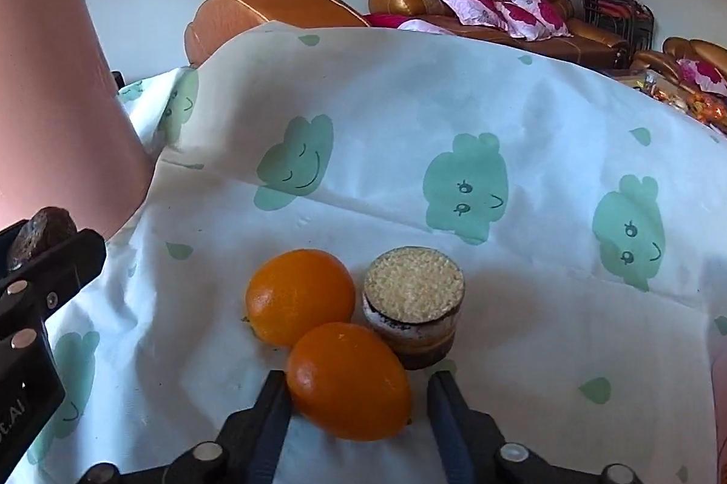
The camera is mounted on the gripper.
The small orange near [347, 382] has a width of 36 mm.
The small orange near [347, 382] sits 103 mm from the camera.
